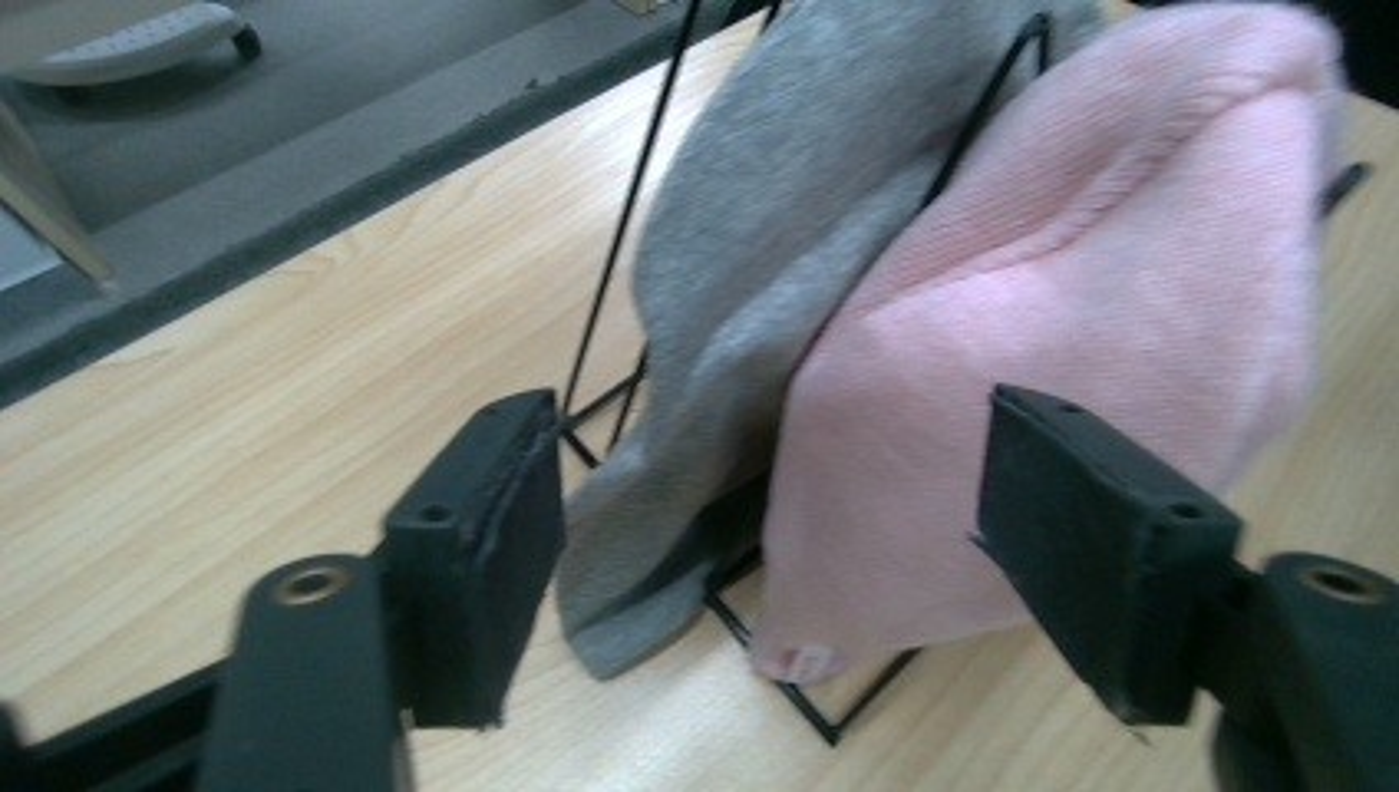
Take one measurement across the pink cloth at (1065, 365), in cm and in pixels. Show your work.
Real size ~ 7.3 cm
Opposite edges: (906, 233), (1210, 486)
Size in the image = sqrt((1210 - 906)**2 + (486 - 233)**2) = 396 px
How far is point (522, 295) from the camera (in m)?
0.344
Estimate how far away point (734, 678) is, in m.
0.246
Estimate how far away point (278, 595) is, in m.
0.065
